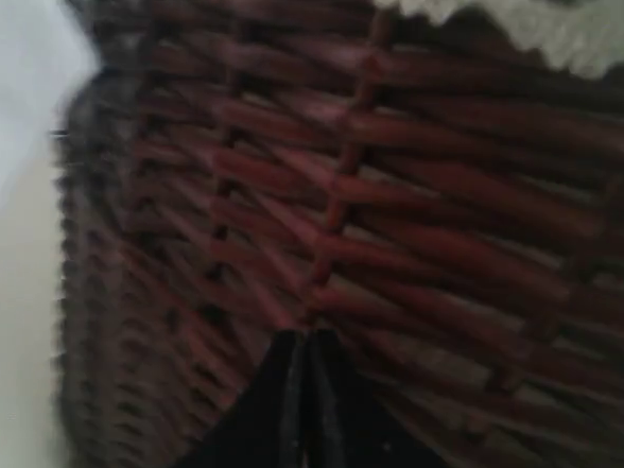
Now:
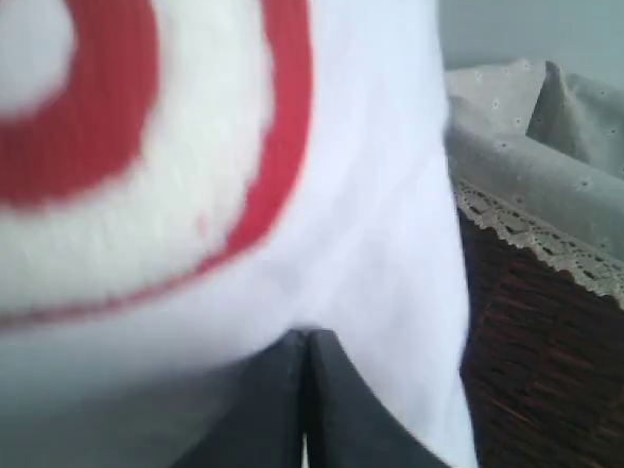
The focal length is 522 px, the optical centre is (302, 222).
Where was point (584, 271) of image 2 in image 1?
out of view
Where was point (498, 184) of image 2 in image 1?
out of view
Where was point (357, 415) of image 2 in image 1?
on the gripper
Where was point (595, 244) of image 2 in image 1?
out of view
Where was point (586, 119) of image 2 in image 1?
out of view
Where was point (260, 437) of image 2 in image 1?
on the gripper
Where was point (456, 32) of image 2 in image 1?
out of view
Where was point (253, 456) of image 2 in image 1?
on the gripper
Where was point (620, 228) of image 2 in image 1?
out of view
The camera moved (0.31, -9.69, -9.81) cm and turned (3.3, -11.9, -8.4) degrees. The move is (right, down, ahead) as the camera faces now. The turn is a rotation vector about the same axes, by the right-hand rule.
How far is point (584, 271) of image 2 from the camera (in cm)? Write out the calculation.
Match in image 1: out of view, so can't triangulate
Depth ≈ 28.6 cm
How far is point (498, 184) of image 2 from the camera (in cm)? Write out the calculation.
Match in image 1: out of view, so can't triangulate
Depth ≈ 30.2 cm
